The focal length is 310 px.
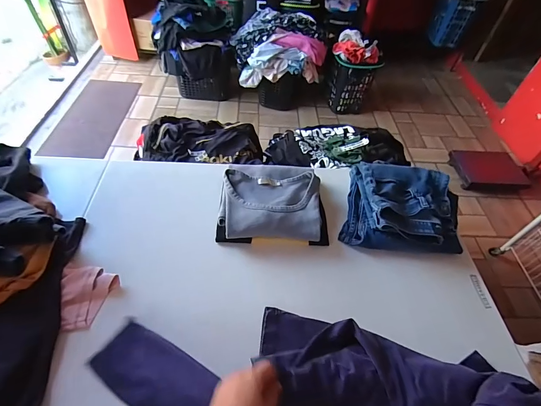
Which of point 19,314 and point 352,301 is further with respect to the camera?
point 352,301

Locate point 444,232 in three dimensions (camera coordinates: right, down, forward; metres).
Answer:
(0.418, 0.070, 0.742)

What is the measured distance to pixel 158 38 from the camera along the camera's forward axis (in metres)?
2.00

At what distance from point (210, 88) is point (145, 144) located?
1155mm

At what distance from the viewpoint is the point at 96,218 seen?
0.72 m

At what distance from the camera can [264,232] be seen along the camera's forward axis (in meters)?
0.67

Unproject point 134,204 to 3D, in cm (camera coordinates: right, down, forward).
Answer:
(-34.0, 0.4, 77.4)

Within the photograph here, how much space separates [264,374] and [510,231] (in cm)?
181.7

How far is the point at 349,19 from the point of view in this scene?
2.46 m

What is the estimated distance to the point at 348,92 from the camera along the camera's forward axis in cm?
224.0

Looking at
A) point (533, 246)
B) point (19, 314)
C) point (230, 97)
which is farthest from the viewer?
point (230, 97)

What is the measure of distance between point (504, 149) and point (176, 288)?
2551 millimetres

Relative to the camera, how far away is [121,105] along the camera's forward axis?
2.39 m

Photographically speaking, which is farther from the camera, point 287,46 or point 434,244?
point 287,46

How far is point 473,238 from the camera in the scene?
5.552 ft

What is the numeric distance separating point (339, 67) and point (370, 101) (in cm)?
37.6

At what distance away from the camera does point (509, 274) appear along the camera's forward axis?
1.50 m

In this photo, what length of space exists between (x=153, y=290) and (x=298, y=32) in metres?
1.92

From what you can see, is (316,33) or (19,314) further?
(316,33)

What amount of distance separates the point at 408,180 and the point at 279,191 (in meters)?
0.33

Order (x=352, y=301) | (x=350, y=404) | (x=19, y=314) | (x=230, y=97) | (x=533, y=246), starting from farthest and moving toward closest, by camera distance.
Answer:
(x=230, y=97) > (x=533, y=246) > (x=352, y=301) > (x=19, y=314) > (x=350, y=404)

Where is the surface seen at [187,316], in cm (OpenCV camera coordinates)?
(-15.7, 21.7, 59.0)

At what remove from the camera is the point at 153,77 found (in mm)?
2439
